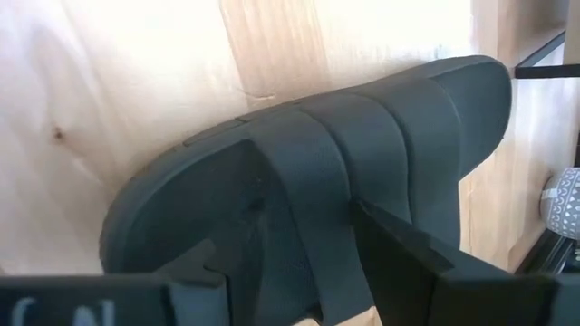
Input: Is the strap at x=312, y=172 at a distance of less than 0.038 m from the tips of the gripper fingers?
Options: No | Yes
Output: Yes
